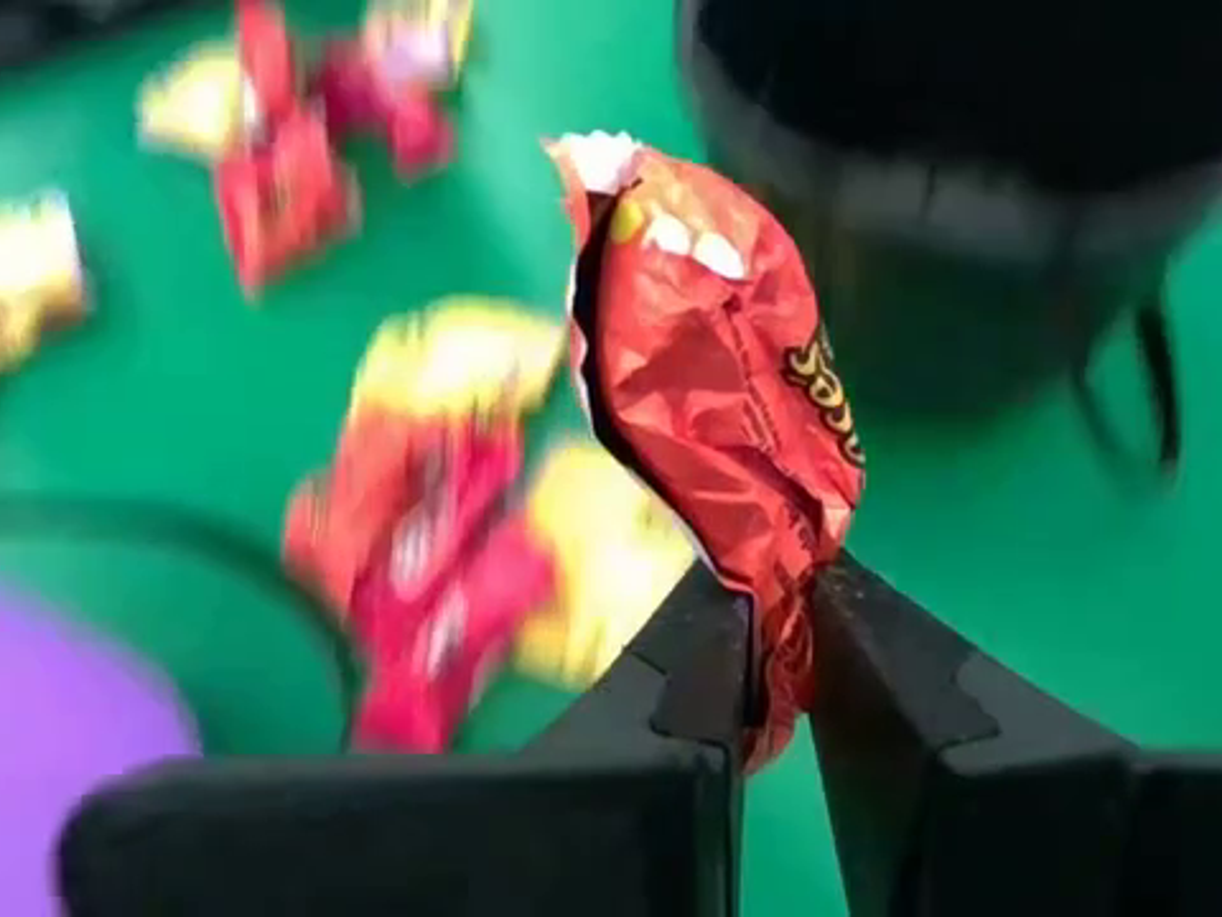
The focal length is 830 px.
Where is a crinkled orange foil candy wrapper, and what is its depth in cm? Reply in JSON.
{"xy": [711, 393], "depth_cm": 8.7}
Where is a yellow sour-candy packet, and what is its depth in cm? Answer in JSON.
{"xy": [197, 105], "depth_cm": 43.5}
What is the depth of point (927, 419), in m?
0.306
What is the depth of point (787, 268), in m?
0.087
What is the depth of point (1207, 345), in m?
0.331
